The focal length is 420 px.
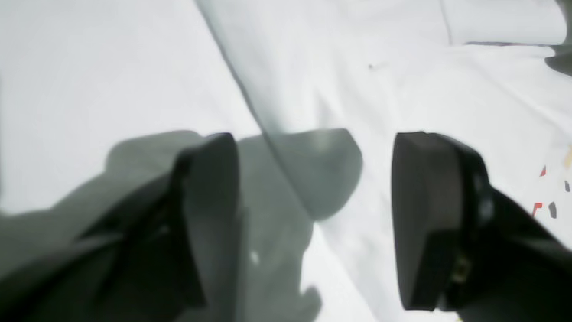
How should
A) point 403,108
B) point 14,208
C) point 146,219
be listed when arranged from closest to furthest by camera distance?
1. point 146,219
2. point 14,208
3. point 403,108

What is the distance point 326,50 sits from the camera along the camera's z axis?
170 millimetres

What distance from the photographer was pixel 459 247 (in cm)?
7.5

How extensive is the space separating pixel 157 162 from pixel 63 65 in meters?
0.040

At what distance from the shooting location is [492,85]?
0.199 meters

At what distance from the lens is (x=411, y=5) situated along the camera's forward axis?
189 mm

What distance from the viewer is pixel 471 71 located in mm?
196

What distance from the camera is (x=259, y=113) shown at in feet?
0.515

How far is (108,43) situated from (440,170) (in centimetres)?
11.6

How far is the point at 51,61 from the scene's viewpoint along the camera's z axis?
139mm

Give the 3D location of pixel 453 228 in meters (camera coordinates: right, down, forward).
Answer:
(0.032, 0.013, 0.075)

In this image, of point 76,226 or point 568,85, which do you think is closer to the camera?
point 76,226

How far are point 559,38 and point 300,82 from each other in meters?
0.159

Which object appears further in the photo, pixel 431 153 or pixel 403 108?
pixel 403 108

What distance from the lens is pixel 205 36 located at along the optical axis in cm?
15.6

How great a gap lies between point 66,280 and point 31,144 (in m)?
0.086

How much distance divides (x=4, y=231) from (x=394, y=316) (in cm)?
13.6

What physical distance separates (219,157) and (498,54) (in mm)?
166

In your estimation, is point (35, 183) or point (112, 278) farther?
point (35, 183)

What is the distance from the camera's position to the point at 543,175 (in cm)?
20.5

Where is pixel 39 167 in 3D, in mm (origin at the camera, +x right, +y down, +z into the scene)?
(-74, 2, 133)

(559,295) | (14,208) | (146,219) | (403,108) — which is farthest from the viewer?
(403,108)

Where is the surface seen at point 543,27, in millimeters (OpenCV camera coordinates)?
(137, -71, 214)
